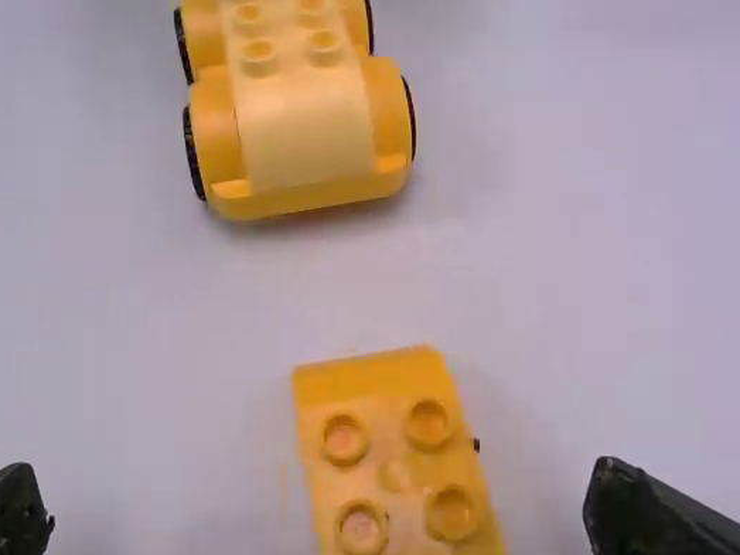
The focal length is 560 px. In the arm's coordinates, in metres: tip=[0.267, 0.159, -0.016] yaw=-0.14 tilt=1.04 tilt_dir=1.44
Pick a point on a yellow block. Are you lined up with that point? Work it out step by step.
Yellow block: pixel (412, 551)
Where the gripper would land if it went straight down: (315, 494)
Offset right in the picture ≈ 0.017 m
Offset up in the picture ≈ -0.010 m
Picture right, in the arm's axes = (cos(yaw), sin(yaw)) = (cos(-0.14), sin(-0.14)) = (0.990, -0.140)
Picture up, in the arm's axes = (-sin(yaw), cos(yaw)) = (0.140, 0.990)
Move = offset right × picture right + offset up × picture up = 0.017 × (0.990, -0.140) + (-0.010) × (0.140, 0.990) = (0.015, -0.012) m
Target = tip + move = (0.267, 0.159) + (0.015, -0.012) = (0.282, 0.147) m
Length of the move = √(0.015² + (-0.012)²) = 0.019 m
Lined up (within 0.02 m)? 0.019 < 0.02, so yes
